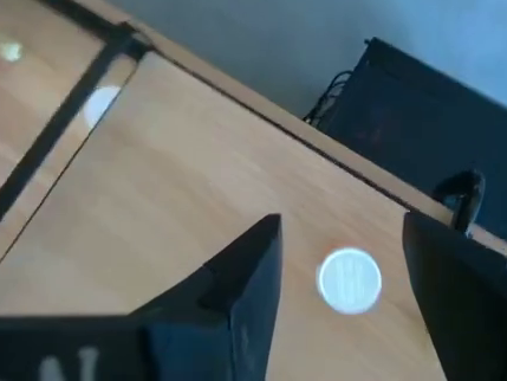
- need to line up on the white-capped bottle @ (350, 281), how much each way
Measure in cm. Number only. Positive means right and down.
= 1.4, 8.0
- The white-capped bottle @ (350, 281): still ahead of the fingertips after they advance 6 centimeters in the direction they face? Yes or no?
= yes
